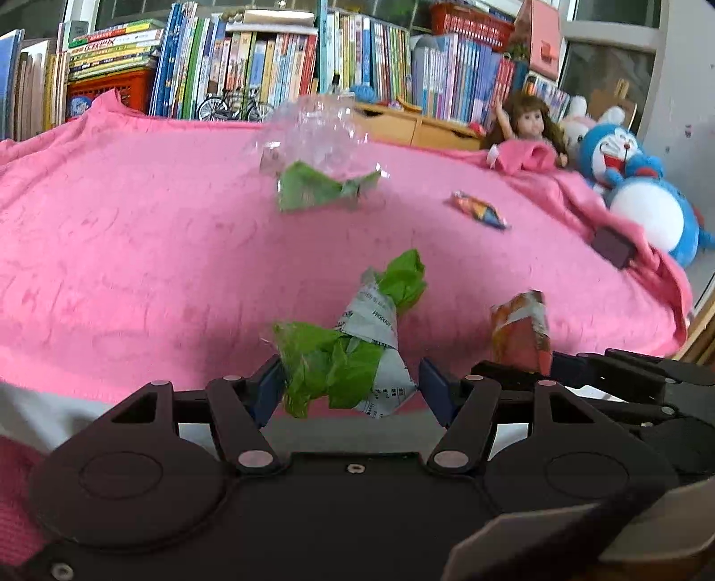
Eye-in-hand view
Estimate how far from the lens pixel (144, 72) is.

0.483 meters

How far is the crumpled green wrapper at (349, 353) from the green wrap at (322, 188)?

0.208 meters

Tell me the distance between the camera and the crumpled green wrapper at (349, 353).

0.143 meters

